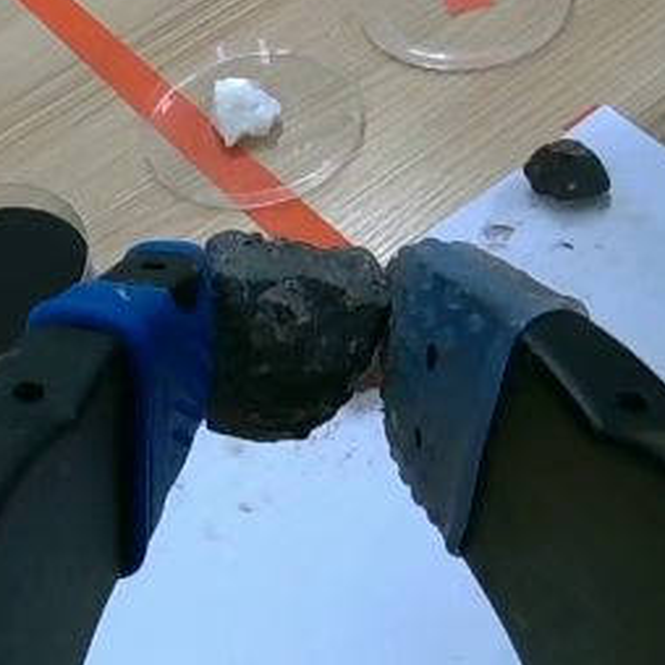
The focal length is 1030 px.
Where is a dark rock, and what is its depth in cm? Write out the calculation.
Position in the image: (305, 310)
Endpoints: (298, 244), (298, 438)
Apparent span = 438 − 244 = 194 px
Physical span ≈ 2.8 cm
Depth = focal length × physical span / apparent span = 1030 × 2.8 / 194 = 14.9 cm
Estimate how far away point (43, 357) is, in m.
0.110
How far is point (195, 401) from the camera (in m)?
0.140
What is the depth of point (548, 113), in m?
0.402
